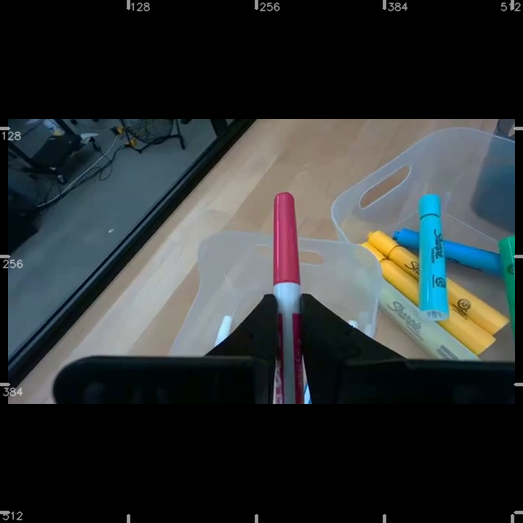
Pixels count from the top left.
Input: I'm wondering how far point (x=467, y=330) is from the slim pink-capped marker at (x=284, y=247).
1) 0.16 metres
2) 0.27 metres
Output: 1
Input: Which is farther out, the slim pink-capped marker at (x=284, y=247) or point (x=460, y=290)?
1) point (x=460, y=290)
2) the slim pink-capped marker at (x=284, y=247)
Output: 1
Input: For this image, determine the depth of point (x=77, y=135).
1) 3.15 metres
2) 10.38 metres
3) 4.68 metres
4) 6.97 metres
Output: 1
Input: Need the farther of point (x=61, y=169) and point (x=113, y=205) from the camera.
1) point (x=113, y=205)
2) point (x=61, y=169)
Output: 2
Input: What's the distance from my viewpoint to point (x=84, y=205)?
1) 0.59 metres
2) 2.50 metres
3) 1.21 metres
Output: 2
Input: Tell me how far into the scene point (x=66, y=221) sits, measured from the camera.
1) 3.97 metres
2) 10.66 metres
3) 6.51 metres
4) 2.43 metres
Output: 4
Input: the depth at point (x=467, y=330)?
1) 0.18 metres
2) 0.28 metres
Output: 1
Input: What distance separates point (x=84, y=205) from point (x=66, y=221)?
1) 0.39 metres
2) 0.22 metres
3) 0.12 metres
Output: 2
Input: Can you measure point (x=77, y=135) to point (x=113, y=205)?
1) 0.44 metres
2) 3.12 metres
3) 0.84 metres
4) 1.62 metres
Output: 4
